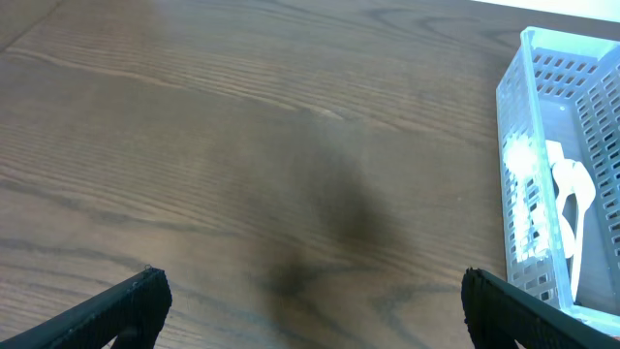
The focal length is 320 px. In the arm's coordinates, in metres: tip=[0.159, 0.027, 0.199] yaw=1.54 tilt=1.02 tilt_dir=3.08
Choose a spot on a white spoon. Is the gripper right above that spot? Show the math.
White spoon: at (584, 188)
Spot straight below the gripper: (300, 343)
Offset right in the image ~ 0.311 m
Offset up in the image ~ 0.152 m
Image right, in the arm's axes = (cos(yaw), sin(yaw)) = (cos(1.54), sin(1.54)) = (0.031, 1.000)
Image up, in the arm's axes = (-sin(yaw), cos(yaw)) = (-1.000, 0.031)
Move = offset right * image right + offset up * image up = 0.311 * (0.031, 1.000) + 0.152 * (-1.000, 0.031) = (-0.142, 0.316) m
New position = tip + move = (0.159, 0.027) + (-0.142, 0.316) = (0.017, 0.343) m
Distance to move = sqrt((-0.142)**2 + 0.316**2) = 0.346 m
Lined up (within 0.02 m)? 0.346 >= 0.02, so no
